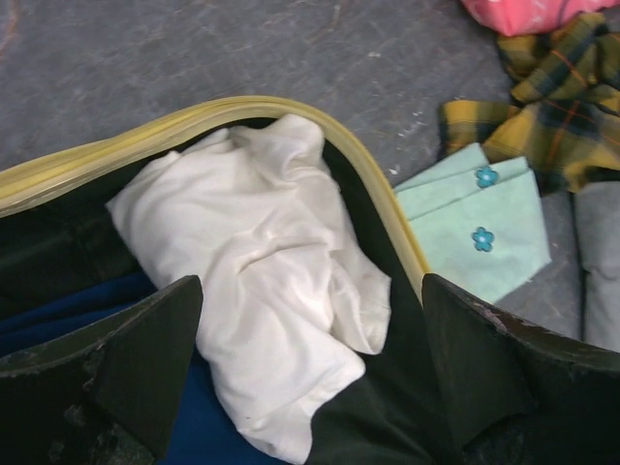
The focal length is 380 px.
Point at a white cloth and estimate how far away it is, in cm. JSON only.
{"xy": [242, 212], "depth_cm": 25.5}
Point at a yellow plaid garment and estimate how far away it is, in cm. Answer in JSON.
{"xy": [563, 121], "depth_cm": 41.2}
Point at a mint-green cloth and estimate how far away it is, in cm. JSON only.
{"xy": [477, 222], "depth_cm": 39.8}
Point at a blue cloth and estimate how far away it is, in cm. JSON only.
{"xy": [205, 438], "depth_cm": 23.3}
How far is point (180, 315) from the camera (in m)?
0.122
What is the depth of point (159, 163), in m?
0.234
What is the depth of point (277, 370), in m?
0.250
